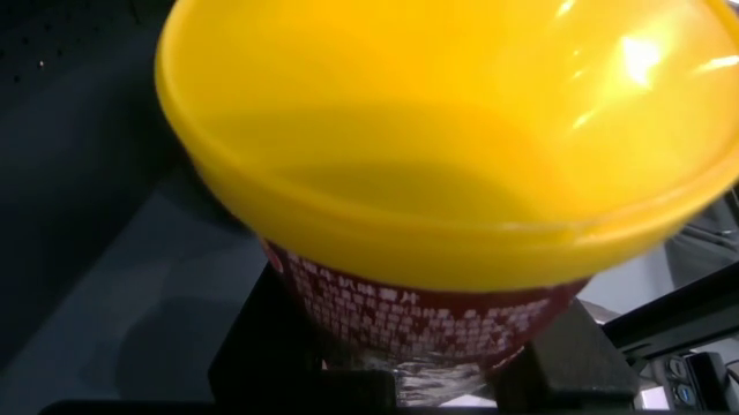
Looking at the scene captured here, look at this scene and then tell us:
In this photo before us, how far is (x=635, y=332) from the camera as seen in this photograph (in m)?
0.29

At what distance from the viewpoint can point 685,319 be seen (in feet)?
0.86

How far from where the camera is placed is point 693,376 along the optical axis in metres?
0.43

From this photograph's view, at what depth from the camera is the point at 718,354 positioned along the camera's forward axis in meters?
0.43
